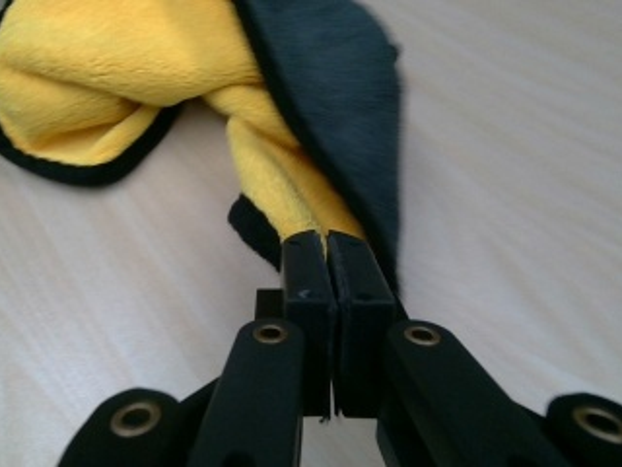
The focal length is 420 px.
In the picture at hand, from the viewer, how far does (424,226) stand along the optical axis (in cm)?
19.7

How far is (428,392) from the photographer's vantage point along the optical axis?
58 millimetres

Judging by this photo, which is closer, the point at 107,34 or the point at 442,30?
the point at 107,34

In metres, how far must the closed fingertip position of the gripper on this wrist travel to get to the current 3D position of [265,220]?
0.056

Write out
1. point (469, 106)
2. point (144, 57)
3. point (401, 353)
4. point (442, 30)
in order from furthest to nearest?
point (442, 30) → point (469, 106) → point (144, 57) → point (401, 353)

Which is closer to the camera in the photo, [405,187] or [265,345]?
[265,345]

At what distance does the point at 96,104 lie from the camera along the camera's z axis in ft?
0.645

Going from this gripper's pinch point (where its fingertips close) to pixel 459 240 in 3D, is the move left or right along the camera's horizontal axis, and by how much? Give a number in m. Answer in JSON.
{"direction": "right", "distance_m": 0.066}

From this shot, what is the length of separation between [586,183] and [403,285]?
0.108 metres

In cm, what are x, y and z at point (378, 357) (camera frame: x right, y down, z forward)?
(1.2, 2.2, 7.6)

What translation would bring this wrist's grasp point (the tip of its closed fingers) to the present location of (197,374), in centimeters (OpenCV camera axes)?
(-4.4, 4.7, 4.6)

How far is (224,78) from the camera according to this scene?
0.631 ft

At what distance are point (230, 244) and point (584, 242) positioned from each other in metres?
0.157

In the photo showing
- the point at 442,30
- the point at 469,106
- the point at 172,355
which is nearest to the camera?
the point at 172,355

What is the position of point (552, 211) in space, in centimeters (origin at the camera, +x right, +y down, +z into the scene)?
(11.1, -1.0, 20.3)

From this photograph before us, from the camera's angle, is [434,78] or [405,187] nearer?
[405,187]

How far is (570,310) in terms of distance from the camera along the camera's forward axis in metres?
0.177

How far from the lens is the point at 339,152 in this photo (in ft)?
0.463

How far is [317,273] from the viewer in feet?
0.281

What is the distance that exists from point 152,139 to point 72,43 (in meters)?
0.056

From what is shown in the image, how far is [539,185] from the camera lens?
0.211 metres

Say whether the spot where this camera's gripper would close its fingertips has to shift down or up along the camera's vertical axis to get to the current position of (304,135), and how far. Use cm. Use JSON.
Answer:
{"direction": "up", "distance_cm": 4.1}

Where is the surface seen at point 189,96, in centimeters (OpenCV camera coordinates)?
(-5.9, -6.6, 19.9)

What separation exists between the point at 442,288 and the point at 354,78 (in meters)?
0.092

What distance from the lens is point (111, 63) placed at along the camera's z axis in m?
0.185

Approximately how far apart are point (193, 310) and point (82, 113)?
0.368 feet

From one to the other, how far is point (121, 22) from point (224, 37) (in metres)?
0.051
